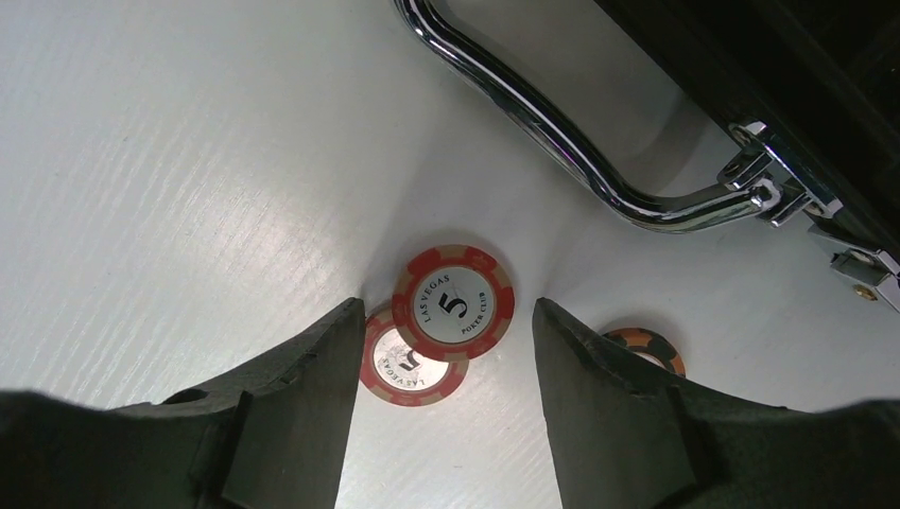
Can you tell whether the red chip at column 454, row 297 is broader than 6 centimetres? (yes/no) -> No
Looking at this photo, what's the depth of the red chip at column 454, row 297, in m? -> 0.153 metres
